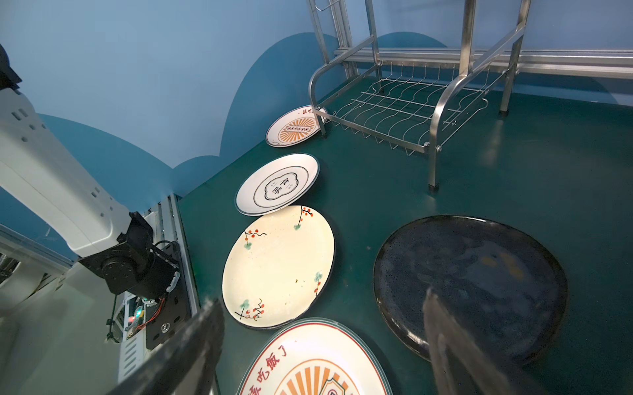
Question: I want to know how far the black plate seen at (502, 278) is from the camera. Use m.
Answer: 0.252 meters

Question: What is the two-direction offset between the gripper axis and the dish rack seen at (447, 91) in m?
Answer: Right by 0.176 meters / up by 0.054 meters

Question: What is the fingertip distance to the cream floral plate seen at (280, 258) in m?
Answer: 0.298 meters

Question: how far left or right do the fingers have to go to be in line with the black plate seen at (502, 278)
Use m.
Answer: Right by 0.211 meters

